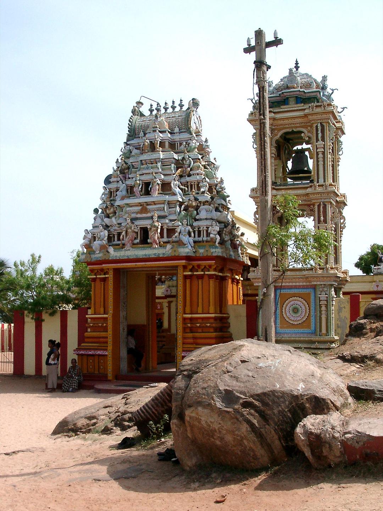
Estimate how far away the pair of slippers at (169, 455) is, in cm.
846.9
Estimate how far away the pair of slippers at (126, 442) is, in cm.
989.8
